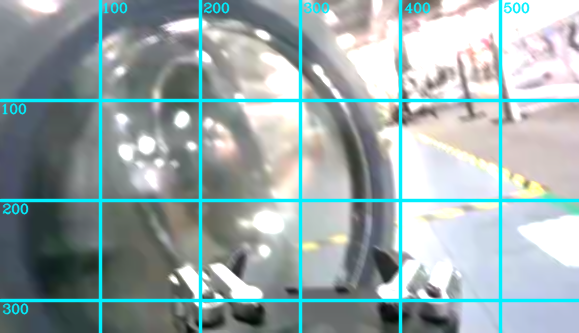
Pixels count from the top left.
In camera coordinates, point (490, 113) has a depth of 4.6 meters.
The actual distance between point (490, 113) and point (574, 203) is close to 3.8 meters.
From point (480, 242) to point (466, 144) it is 2.2 meters.
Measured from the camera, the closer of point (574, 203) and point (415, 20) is point (574, 203).
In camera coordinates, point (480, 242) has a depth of 1.3 meters.
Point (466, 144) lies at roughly 3.2 meters from the camera.
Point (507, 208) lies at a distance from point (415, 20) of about 7.1 meters.
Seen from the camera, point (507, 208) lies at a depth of 1.5 meters.
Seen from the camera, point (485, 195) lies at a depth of 1.7 meters.
